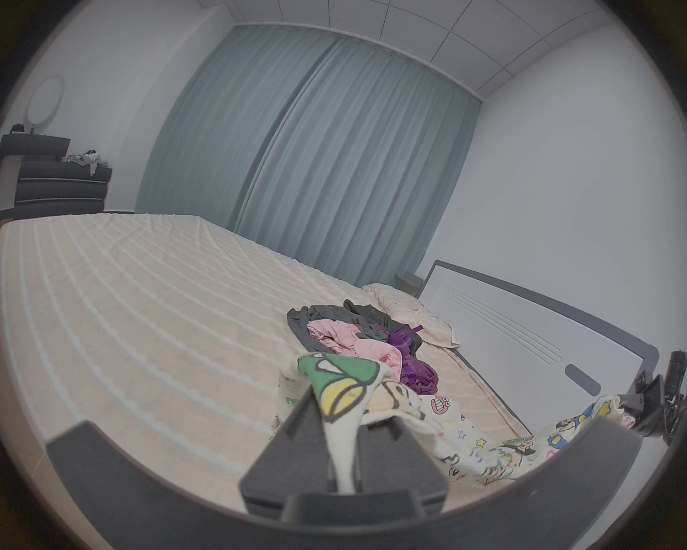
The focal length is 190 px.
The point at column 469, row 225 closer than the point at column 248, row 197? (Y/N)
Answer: Y
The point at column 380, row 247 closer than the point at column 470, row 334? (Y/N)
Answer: N
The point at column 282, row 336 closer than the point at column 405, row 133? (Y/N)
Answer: Y
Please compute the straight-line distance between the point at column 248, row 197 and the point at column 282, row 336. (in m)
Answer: 1.52 meters
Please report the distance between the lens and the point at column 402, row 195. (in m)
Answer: 1.59 meters
